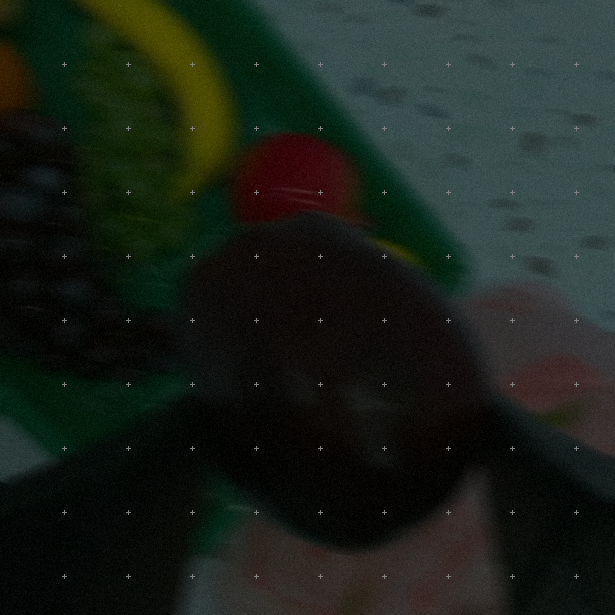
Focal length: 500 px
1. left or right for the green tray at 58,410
left
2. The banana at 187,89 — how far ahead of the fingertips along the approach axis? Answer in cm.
22.0
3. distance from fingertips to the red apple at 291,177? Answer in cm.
16.7
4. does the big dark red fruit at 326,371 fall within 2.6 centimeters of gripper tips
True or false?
false
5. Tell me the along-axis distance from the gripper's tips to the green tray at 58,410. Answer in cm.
5.9
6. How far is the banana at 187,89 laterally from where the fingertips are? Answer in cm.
left 10.3
